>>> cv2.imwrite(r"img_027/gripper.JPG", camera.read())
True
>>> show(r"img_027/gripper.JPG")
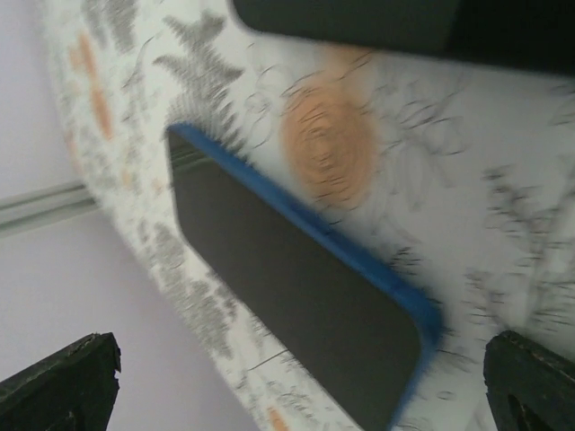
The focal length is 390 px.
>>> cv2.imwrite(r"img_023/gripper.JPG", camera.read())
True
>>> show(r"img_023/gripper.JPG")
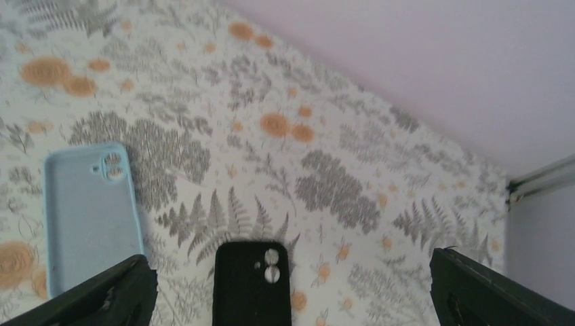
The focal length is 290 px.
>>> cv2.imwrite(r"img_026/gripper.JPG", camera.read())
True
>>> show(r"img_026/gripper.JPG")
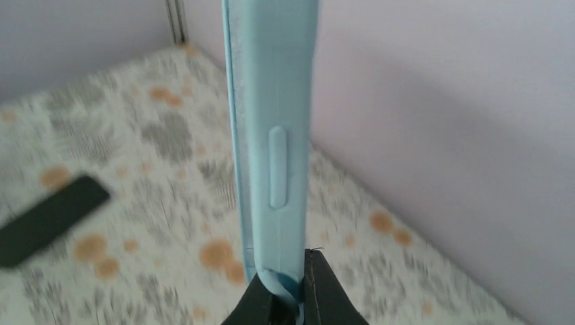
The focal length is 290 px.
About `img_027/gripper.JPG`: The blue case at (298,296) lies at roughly 0.146 m from the camera.
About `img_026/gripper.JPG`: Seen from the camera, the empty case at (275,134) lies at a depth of 0.054 m.
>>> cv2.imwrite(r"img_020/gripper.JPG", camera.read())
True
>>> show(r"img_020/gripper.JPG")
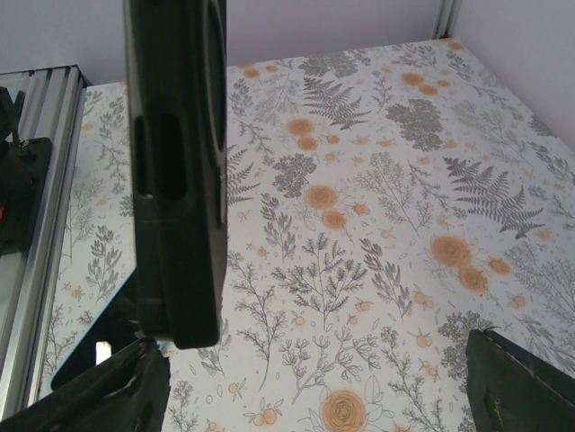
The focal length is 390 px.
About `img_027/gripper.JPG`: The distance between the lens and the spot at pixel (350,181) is 0.116 m.
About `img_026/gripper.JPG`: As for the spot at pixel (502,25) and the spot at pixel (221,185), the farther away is the spot at pixel (221,185).
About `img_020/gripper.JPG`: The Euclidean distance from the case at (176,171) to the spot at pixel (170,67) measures 0.022 m.
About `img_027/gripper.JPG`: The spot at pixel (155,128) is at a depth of 0.221 m.
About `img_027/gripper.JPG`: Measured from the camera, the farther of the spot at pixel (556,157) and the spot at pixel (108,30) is the spot at pixel (108,30).
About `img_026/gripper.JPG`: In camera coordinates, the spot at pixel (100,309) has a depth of 0.356 m.
